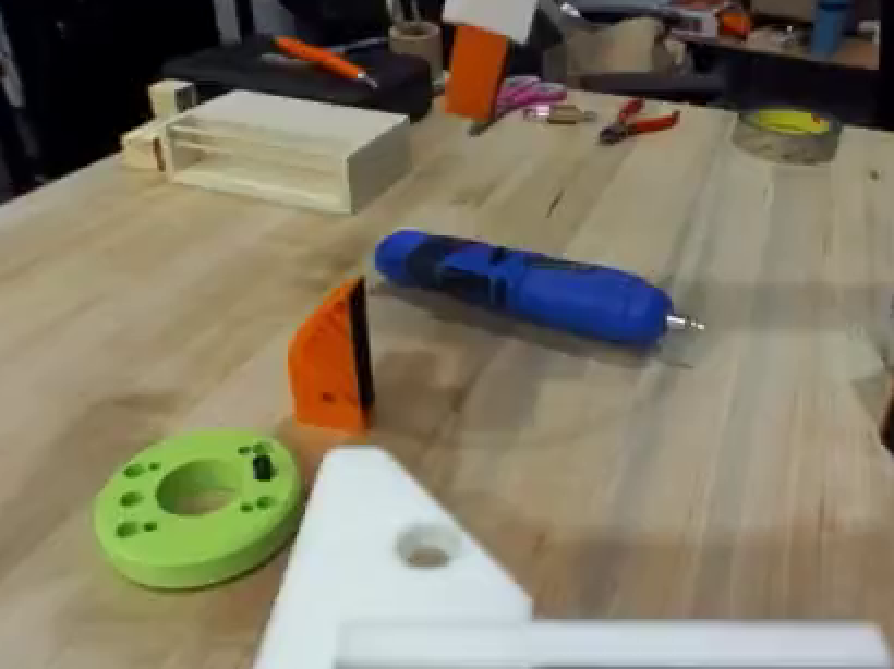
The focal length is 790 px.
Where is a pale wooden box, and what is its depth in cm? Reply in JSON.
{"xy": [280, 147], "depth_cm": 65.7}
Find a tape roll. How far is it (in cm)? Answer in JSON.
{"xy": [790, 134], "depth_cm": 79.1}
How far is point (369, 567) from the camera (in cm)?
12.9
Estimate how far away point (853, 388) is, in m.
0.479
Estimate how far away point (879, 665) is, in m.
0.100
